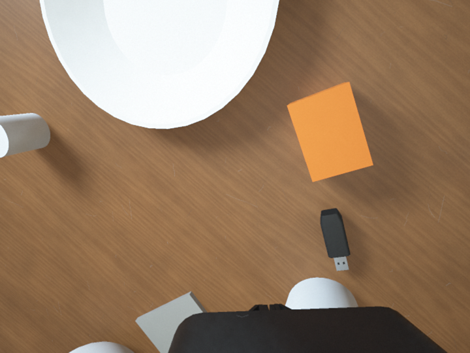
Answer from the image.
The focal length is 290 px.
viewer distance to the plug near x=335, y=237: 19cm
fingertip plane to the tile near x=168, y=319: 11cm
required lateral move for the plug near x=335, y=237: Right
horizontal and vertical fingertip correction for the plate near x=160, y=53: Left: 7cm, up: 15cm
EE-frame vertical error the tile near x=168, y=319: Down: 6cm
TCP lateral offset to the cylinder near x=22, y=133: Left: 18cm
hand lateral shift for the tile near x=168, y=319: Left: 8cm
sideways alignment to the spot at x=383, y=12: Right: 6cm
